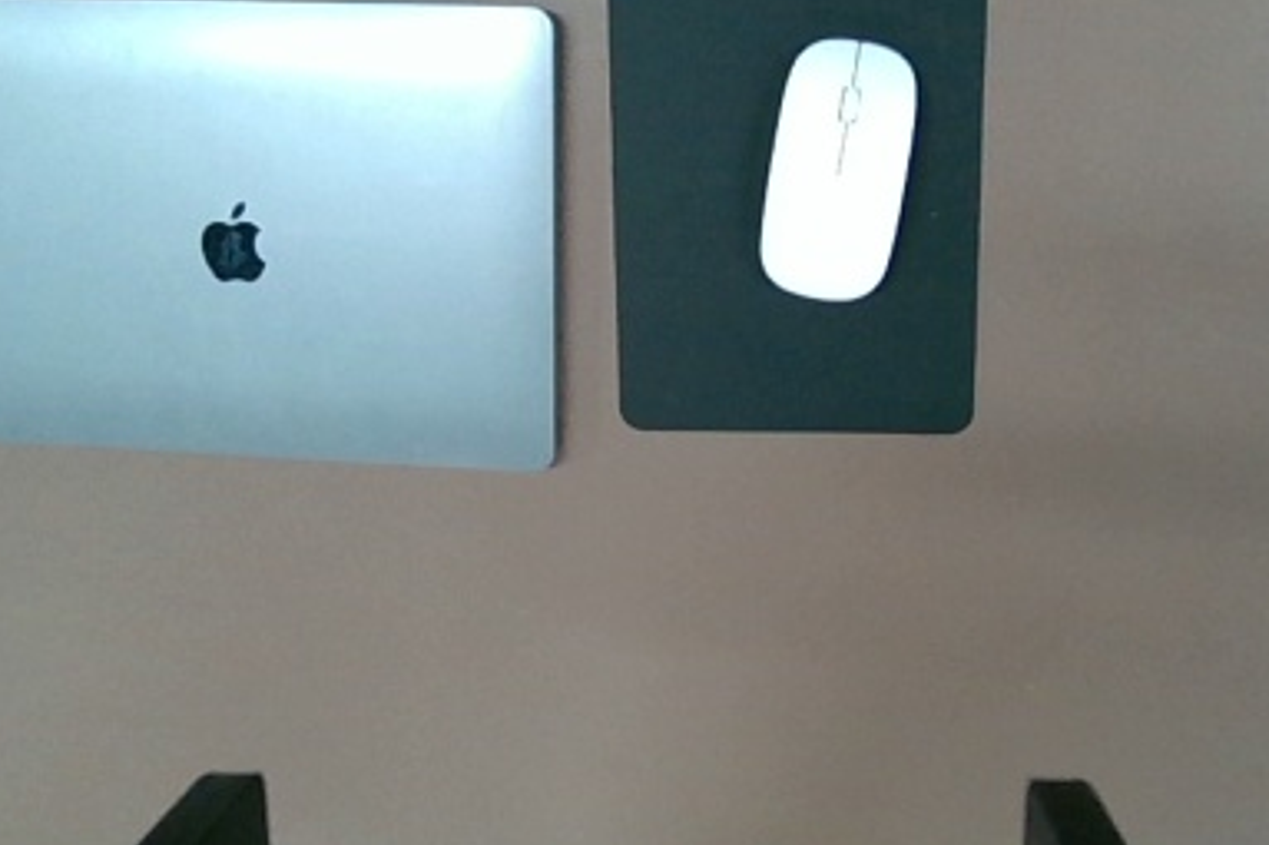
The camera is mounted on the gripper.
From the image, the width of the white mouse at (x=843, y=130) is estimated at 6 cm.
